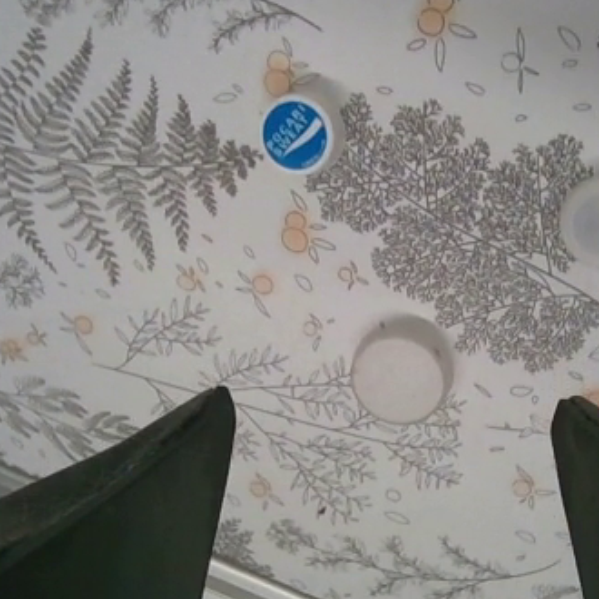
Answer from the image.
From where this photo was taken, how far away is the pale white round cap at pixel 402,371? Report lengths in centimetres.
27.6 cm
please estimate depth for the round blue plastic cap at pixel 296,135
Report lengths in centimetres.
25.7 cm
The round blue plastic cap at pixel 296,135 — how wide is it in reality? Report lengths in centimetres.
2.6 cm
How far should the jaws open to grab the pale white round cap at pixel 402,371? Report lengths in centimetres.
4.0 cm
